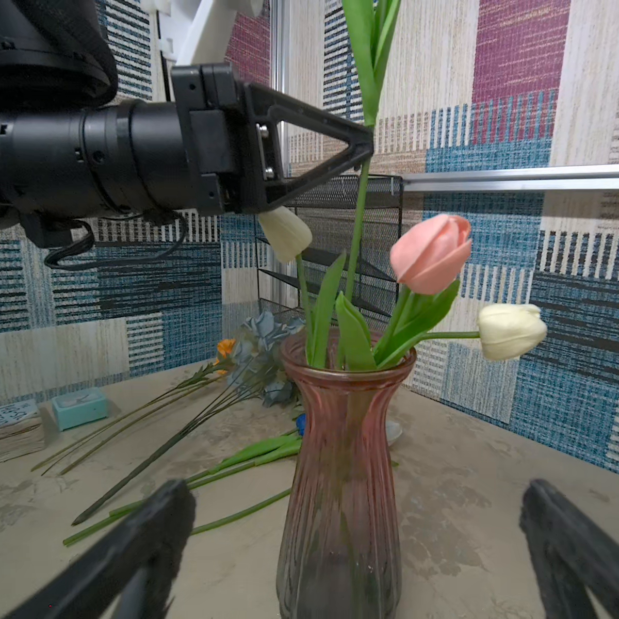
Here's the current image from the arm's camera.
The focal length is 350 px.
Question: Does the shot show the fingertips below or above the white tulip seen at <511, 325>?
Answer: below

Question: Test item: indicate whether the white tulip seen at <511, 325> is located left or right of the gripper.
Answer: right

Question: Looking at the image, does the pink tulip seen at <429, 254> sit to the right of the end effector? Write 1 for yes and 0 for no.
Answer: 1

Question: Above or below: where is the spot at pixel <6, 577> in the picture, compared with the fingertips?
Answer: below

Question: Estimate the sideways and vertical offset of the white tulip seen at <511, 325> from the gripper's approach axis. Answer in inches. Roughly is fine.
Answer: 4 to the right, 1 down

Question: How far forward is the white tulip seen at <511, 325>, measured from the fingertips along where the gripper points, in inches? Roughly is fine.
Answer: 5

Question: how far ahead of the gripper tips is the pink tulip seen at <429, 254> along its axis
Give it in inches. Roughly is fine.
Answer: 4

